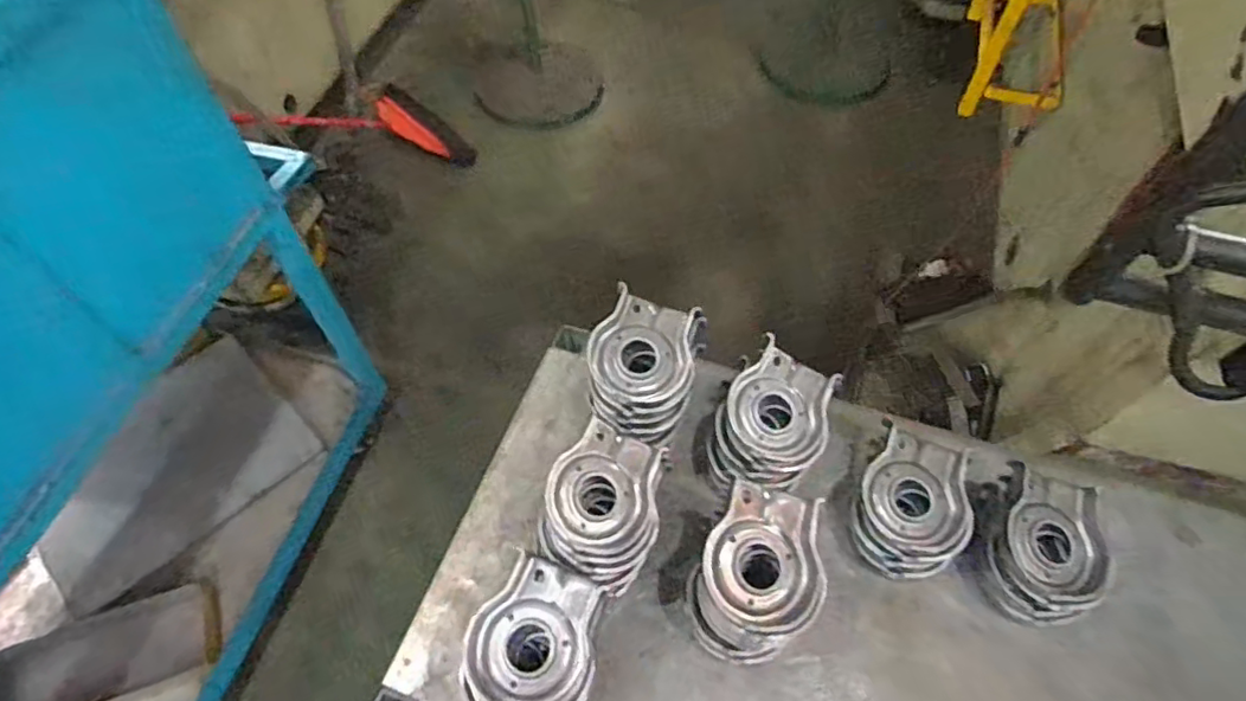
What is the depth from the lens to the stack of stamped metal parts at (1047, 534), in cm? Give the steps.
Edge pixels: (1022, 463), (1022, 622)
Physical size across the line of sight ≈ 16.0 cm
Size in pixels = 622 - 463 = 159 px
Focal length ≈ 680 px
Depth = focal length * physical size / size in pixels = 680 * 16.0 / 159 = 68.4 cm
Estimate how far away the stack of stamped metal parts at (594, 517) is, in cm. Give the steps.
Edge pixels: (633, 437), (575, 571)
Physical size across the line of sight ≈ 14.6 cm
Size in pixels = sqrt((633 - 575)^2 + (571 - 437)^2) = 146 px
Depth = focal length * physical size / size in pixels = 680 * 14.6 / 146 = 68.0 cm
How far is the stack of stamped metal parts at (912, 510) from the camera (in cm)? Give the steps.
Edge pixels: (893, 423), (893, 579)
Physical size across the line of sight ≈ 16.2 cm
Size in pixels = 579 - 423 = 156 px
Depth = focal length * physical size / size in pixels = 680 * 16.2 / 156 = 70.6 cm
